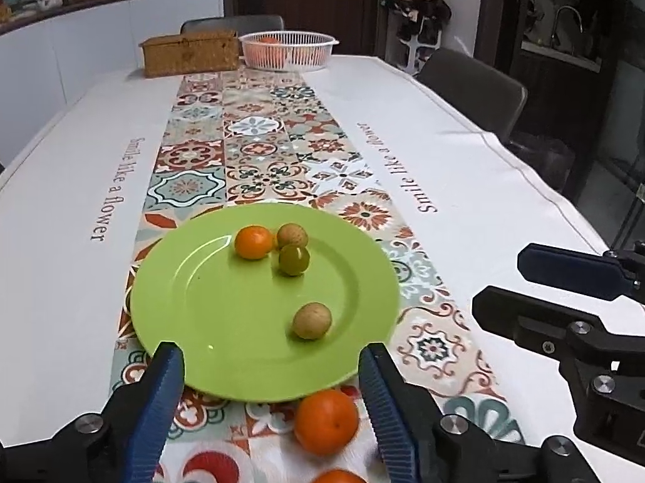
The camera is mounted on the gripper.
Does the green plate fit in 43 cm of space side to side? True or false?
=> true
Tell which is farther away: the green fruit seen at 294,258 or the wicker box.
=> the wicker box
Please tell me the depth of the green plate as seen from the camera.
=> 30.7 cm
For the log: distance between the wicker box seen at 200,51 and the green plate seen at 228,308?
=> 81.4 cm
